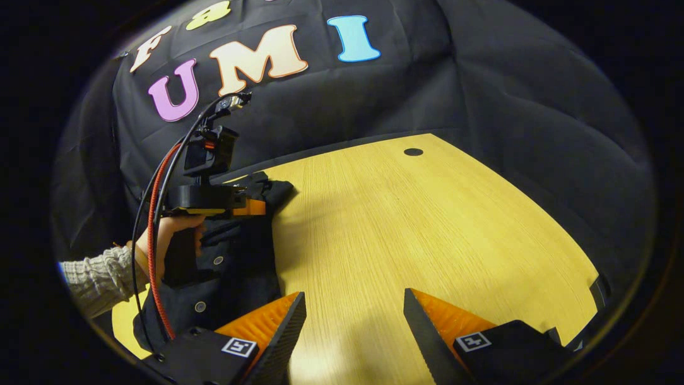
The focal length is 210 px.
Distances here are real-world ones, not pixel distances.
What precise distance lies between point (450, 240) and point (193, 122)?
97.0 centimetres

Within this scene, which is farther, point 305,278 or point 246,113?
point 246,113

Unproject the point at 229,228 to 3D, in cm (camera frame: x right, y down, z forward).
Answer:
(-19.7, 6.4, 32.0)

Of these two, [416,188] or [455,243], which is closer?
[455,243]

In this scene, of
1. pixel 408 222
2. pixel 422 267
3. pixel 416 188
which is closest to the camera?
pixel 422 267

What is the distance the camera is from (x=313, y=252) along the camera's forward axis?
0.270 m

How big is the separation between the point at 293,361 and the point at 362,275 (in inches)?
5.47

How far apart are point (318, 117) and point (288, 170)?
0.331m

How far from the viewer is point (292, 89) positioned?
2.237 ft

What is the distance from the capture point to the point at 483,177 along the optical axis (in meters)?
0.352

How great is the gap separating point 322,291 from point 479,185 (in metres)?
0.338

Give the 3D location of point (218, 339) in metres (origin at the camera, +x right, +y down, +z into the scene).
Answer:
(-0.057, 0.071, 0.057)

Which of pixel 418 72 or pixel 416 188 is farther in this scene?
pixel 418 72

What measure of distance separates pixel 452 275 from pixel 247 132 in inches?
32.72

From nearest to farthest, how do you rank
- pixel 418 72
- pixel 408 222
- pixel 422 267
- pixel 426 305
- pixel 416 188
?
pixel 426 305
pixel 422 267
pixel 408 222
pixel 416 188
pixel 418 72

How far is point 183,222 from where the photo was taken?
0.576ft

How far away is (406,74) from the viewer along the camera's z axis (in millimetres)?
678

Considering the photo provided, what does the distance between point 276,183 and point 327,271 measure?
0.930 feet

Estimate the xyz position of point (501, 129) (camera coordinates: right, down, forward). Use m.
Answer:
(0.589, -0.304, 0.584)

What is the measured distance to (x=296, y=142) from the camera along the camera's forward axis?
79.6 centimetres

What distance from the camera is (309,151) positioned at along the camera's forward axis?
82.6 centimetres

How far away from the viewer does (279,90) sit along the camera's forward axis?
0.676m

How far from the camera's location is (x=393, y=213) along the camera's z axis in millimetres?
310
